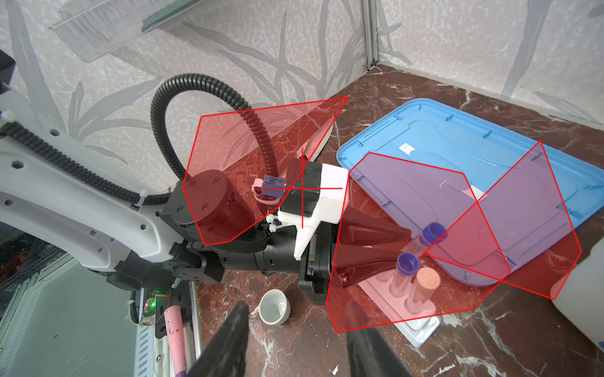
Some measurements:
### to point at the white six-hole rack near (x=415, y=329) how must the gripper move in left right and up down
Roughly 13.7 cm to the right and 14.8 cm down.

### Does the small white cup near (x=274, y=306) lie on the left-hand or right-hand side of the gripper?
The small white cup near (x=274, y=306)? left.

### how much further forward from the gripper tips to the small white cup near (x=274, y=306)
Roughly 15.7 cm ahead of the tips.

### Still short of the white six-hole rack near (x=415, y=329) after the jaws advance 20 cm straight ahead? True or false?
False.

